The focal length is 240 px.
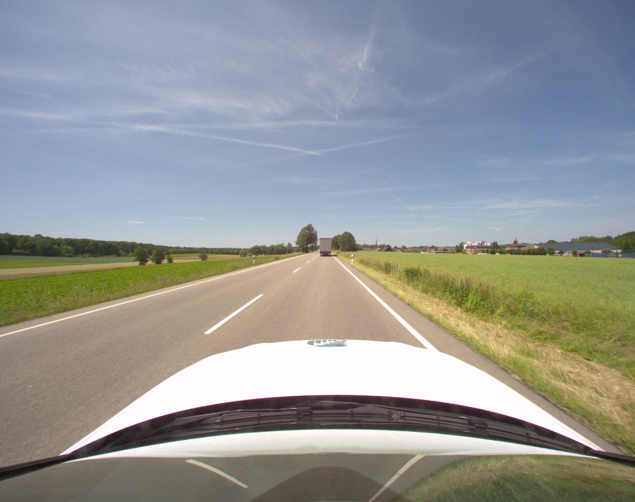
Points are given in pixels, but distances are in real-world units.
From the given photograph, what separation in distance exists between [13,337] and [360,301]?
283 inches

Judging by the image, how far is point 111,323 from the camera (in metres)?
5.28

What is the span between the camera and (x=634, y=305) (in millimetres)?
5734

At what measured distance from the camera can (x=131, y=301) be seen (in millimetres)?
7719

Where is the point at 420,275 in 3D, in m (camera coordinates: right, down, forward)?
(4.98, 1.18, 11.55)

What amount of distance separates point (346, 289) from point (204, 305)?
16.0 ft

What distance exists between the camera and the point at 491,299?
7.38 metres

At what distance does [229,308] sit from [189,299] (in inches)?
87.0

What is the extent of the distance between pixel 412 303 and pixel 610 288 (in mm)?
7750

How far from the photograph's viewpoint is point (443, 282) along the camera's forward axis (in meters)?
8.54

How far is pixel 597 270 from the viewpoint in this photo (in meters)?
14.8

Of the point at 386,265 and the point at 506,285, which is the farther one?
the point at 386,265

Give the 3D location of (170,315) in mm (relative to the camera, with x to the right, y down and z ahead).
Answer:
(-3541, 1544, 5944)

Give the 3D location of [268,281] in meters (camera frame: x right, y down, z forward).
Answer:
(-2.37, 1.48, 11.87)

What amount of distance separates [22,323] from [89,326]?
68.6 inches

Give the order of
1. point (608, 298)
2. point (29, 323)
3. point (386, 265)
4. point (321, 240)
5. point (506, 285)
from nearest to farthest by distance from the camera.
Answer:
point (29, 323) < point (608, 298) < point (506, 285) < point (386, 265) < point (321, 240)

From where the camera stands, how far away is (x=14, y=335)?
463 centimetres

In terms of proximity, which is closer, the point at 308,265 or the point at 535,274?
the point at 535,274

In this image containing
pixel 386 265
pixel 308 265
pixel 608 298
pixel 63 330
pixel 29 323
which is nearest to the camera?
pixel 63 330

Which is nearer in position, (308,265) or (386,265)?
(386,265)

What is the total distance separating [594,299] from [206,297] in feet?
36.2

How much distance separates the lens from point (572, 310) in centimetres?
616

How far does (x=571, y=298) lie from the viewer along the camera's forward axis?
6.79 metres
